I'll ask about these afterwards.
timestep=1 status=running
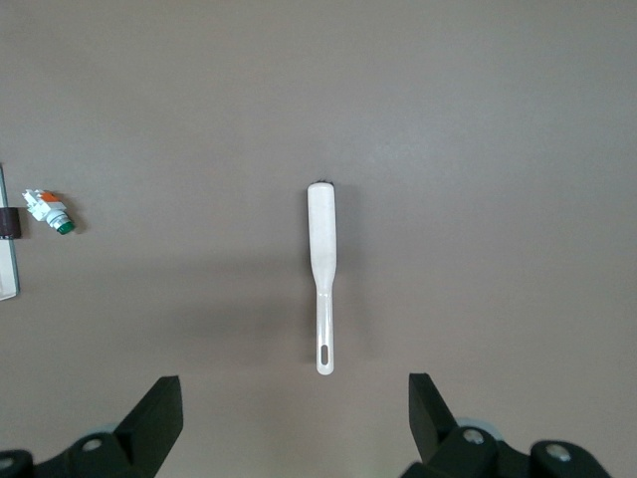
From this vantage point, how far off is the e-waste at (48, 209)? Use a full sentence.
Seen from the camera, the e-waste at (48, 209) lies at a depth of 59.8 centimetres.
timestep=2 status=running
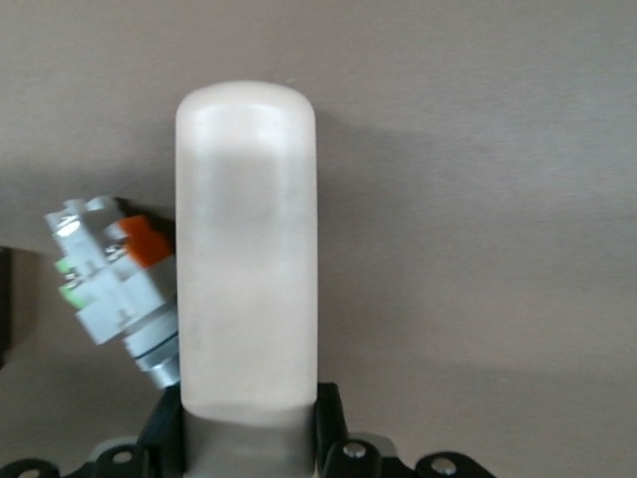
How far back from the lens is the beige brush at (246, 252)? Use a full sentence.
The range from the camera to the beige brush at (246, 252) is 12.7 centimetres.
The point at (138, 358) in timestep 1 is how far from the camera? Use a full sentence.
The depth of the point at (138, 358) in timestep 1 is 65.2 centimetres.
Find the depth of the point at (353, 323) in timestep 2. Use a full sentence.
Seen from the camera, the point at (353, 323) in timestep 2 lies at a depth of 20.1 centimetres.
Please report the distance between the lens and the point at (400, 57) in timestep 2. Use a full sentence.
The camera is separated from the point at (400, 57) in timestep 2 by 18.7 centimetres.
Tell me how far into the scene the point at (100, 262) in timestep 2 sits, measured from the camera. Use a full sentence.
The point at (100, 262) in timestep 2 sits 16.8 centimetres from the camera.
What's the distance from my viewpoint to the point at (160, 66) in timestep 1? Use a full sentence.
The picture puts the point at (160, 66) in timestep 1 at a depth of 59.2 centimetres.
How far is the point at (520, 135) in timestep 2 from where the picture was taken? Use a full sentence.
The z-distance from the camera to the point at (520, 135) in timestep 2 is 18.9 centimetres.
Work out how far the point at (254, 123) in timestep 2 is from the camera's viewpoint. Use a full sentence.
The picture puts the point at (254, 123) in timestep 2 at a depth of 12.4 centimetres.
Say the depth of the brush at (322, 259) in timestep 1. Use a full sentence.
Seen from the camera, the brush at (322, 259) in timestep 1 lies at a depth of 55.9 centimetres.
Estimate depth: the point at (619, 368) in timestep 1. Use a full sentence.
The distance from the camera to the point at (619, 368) in timestep 1 is 60.5 centimetres.
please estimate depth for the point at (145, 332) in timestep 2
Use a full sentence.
Measured from the camera, the point at (145, 332) in timestep 2 is 17.3 centimetres away.
